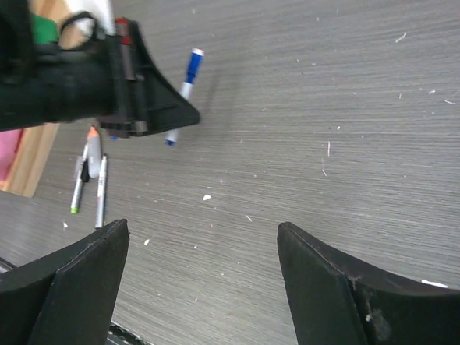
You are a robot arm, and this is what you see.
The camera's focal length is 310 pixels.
<question>Does the blue-ended pen @ (x=197, y=54) miss out on being the less distant of it and the slim white pen @ (x=102, y=181) from the lens?</question>
<answer>no</answer>
<question>Which way in the image should the slim white pen @ (x=102, y=181) be dragged so it ends up nearer the blue-ended pen @ (x=197, y=54), right or left?</question>
<answer>right</answer>
<question>Which direction, right or left as seen by the camera, moves the slim white pen @ (x=102, y=181) horizontally farther from the blue-ended pen @ (x=197, y=54)?</question>
<answer>left</answer>
<question>If a photographer sorted just the blue-ended pen @ (x=197, y=54) and the slim white pen @ (x=102, y=181) into near and far layers, would the blue-ended pen @ (x=197, y=54) go in the foreground or the background?</question>
<answer>the foreground</answer>
